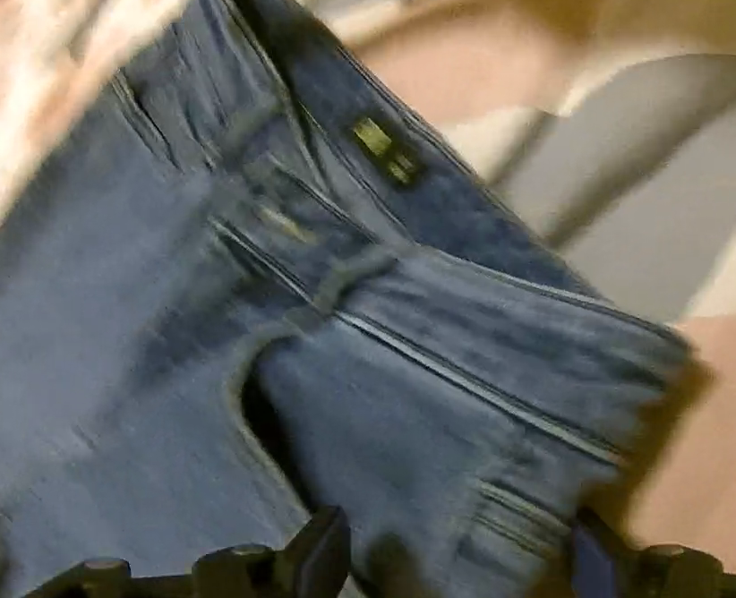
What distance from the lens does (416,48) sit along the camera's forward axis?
12.25 inches

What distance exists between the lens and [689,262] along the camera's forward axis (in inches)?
7.28

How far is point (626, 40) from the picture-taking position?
246 mm

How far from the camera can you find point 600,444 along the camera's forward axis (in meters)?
0.159

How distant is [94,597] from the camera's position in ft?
0.274

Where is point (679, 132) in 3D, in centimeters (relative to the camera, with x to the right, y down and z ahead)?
(10.6, -6.1, 21.0)

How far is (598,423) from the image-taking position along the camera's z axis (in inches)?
6.36

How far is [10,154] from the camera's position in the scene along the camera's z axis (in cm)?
59.6

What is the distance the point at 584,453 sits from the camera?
16.0 centimetres

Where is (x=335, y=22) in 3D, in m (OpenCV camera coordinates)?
(-0.023, -0.159, 0.363)

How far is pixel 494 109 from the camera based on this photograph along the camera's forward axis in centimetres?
26.1
